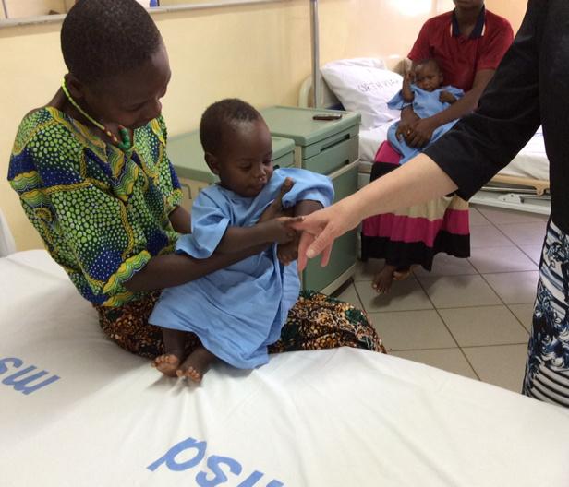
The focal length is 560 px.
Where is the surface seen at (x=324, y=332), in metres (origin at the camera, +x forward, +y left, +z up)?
(1.47, -0.11, -0.24)

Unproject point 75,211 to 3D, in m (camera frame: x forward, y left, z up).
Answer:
(1.15, 0.43, 0.07)

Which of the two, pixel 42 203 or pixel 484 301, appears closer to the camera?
pixel 42 203

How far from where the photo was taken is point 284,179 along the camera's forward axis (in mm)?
1439

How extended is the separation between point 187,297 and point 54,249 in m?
0.33

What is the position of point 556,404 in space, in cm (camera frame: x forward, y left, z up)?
(115, -56, -33)

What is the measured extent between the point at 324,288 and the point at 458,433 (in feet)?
5.80

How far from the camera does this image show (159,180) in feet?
4.78

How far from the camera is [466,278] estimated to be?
3225mm

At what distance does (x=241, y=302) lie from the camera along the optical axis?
138 cm

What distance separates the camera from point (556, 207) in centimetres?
104

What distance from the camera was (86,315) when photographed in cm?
160

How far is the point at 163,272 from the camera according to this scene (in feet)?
4.23

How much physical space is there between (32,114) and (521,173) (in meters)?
2.42

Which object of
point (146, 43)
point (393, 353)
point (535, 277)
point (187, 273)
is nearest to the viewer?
point (146, 43)

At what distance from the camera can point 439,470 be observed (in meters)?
1.02

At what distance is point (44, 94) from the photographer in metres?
2.06

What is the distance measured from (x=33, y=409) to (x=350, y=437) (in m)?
0.70

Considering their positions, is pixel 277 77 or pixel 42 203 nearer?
pixel 42 203

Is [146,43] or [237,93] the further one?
[237,93]

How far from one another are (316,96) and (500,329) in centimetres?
167

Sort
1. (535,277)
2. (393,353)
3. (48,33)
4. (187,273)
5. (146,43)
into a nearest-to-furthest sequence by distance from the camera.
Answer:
1. (146,43)
2. (187,273)
3. (48,33)
4. (393,353)
5. (535,277)

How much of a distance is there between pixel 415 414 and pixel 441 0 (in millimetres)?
4751
